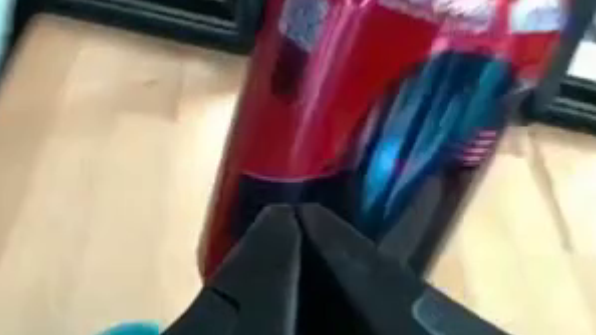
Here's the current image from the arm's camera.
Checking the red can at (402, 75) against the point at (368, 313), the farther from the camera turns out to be the red can at (402, 75).
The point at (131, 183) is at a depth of four hundred sixty-six millimetres.
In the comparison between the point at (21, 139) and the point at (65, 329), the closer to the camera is the point at (65, 329).
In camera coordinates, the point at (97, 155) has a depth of four hundred seventy-four millimetres.
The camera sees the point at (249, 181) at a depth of one hundred fifty-eight millimetres.
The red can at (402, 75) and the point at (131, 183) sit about three hundred fifty-eight millimetres from each other.
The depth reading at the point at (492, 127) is one hundred forty-seven millimetres.
